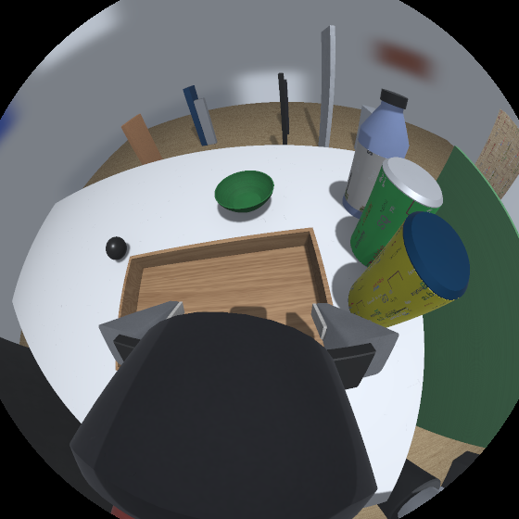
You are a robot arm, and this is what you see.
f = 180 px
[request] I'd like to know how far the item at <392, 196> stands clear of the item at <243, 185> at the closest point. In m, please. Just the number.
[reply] 0.115
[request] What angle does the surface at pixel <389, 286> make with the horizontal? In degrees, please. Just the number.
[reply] 90
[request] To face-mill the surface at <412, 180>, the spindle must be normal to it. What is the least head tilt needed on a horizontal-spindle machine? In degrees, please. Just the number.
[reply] 90
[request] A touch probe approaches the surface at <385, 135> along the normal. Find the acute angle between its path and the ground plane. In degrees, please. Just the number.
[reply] 27
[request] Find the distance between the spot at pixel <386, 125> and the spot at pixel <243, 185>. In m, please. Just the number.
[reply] 0.220
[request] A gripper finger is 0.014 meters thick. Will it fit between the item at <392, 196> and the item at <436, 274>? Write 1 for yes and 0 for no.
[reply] 0
